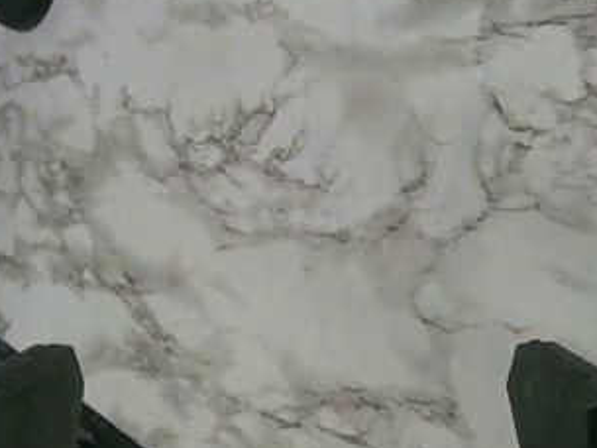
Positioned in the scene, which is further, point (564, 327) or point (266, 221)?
point (266, 221)

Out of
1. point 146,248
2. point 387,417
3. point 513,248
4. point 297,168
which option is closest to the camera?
point 513,248

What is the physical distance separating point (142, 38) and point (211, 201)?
0.125 meters

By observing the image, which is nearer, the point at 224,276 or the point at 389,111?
the point at 389,111

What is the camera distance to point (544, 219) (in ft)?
0.961

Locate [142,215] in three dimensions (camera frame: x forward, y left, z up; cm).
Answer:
(48.9, 9.8, 0.5)

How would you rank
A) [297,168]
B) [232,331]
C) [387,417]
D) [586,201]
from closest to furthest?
1. [586,201]
2. [387,417]
3. [297,168]
4. [232,331]

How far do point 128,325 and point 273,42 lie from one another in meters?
0.211

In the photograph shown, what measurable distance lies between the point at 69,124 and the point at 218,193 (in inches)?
6.96

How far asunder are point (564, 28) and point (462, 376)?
144 millimetres

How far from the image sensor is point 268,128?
405 millimetres

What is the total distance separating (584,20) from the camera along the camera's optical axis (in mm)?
283

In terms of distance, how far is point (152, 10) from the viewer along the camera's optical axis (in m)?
0.482

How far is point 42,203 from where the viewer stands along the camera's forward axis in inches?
23.07

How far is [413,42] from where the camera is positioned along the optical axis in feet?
1.111

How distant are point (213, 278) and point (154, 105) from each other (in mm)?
119

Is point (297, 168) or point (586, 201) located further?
point (297, 168)

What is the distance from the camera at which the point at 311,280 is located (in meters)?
0.383

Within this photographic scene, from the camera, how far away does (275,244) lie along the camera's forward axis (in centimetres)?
40.1

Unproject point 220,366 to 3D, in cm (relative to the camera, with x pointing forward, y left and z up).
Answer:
(43.3, 4.4, -8.0)

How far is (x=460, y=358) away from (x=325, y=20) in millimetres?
174

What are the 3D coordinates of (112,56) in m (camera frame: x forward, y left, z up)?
(0.514, 0.121, 0.110)

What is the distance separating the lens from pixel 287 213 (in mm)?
395
